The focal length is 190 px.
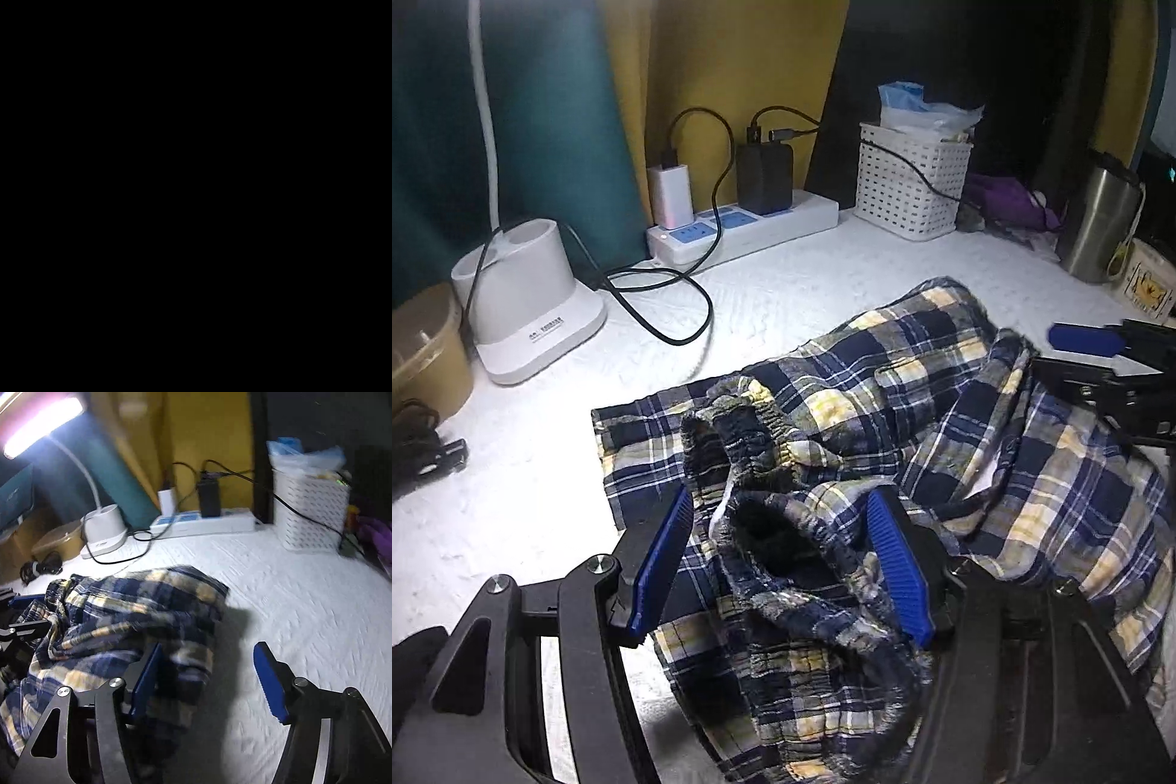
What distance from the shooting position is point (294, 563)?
0.227 m

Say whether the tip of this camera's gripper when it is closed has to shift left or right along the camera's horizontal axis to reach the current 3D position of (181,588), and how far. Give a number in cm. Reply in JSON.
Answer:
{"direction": "left", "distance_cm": 2.2}

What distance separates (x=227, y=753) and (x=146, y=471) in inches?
15.70

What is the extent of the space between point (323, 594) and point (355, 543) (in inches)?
5.28

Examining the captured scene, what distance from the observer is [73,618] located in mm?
154

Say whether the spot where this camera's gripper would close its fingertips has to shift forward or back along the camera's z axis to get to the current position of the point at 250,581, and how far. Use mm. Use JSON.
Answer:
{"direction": "forward", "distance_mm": 86}

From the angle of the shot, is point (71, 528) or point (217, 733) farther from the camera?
point (71, 528)

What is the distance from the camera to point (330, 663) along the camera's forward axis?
0.119m

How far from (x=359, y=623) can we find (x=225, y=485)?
11.90 inches

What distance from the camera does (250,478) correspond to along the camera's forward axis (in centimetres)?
27.6

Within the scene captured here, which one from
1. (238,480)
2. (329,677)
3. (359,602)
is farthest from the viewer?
(238,480)

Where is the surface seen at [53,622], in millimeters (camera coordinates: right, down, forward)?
(-145, 32, 146)

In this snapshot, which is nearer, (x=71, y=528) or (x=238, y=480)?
(x=238, y=480)

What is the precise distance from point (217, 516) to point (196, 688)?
28.1 cm

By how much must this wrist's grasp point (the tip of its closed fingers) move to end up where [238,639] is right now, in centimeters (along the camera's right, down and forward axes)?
(2.7, 0.2, 3.2)

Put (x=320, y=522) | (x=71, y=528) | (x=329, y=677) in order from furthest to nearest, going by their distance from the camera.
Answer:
1. (x=71, y=528)
2. (x=320, y=522)
3. (x=329, y=677)

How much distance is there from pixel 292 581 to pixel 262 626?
7.8 centimetres

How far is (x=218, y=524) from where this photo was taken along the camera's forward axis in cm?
30.6

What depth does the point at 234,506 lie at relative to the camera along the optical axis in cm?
33.6

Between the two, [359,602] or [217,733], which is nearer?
[217,733]

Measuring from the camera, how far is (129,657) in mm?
104

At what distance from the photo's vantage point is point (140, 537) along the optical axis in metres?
0.356

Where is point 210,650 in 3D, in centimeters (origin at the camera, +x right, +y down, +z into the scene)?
(1.0, 4.3, 12.4)

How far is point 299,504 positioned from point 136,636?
23.7cm

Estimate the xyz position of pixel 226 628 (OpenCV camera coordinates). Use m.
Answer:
(0.029, 0.038, 0.169)

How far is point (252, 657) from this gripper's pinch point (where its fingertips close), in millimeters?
42

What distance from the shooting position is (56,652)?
120 mm
